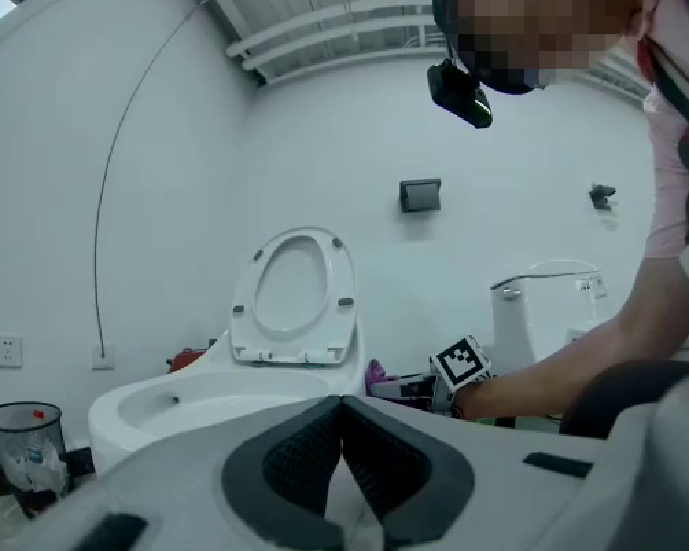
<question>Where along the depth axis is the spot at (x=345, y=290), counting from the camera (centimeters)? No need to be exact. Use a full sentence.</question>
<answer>The spot at (x=345, y=290) has a depth from the camera of 50 cm.</answer>
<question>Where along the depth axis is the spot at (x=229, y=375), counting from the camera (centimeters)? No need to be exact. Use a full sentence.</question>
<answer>The spot at (x=229, y=375) has a depth from the camera of 41 cm.</answer>
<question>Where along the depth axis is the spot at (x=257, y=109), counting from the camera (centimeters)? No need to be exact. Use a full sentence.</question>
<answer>The spot at (x=257, y=109) has a depth from the camera of 142 cm.</answer>
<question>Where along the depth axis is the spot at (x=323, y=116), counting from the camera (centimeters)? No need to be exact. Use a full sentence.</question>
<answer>The spot at (x=323, y=116) has a depth from the camera of 121 cm.</answer>
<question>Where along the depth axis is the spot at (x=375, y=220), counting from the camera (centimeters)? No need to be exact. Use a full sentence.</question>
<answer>The spot at (x=375, y=220) has a depth from the camera of 95 cm.</answer>
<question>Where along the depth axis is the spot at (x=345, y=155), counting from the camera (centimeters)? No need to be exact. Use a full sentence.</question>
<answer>The spot at (x=345, y=155) has a depth from the camera of 108 cm.</answer>
